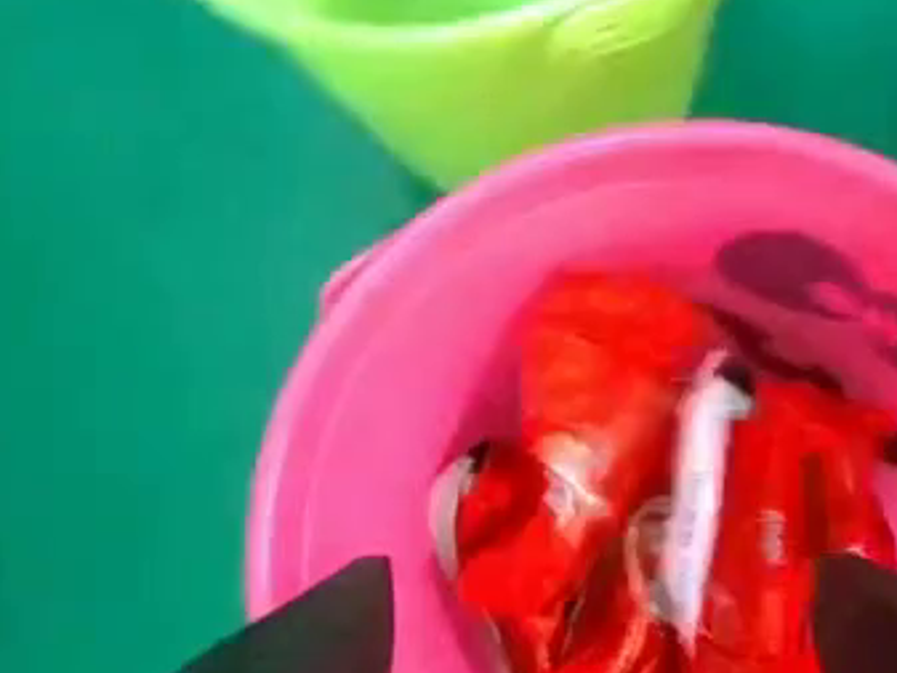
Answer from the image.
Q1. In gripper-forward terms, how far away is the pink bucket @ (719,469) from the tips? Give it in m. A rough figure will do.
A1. ~0.08 metres

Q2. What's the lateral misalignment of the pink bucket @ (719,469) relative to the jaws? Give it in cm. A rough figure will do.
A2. 3 centimetres to the right

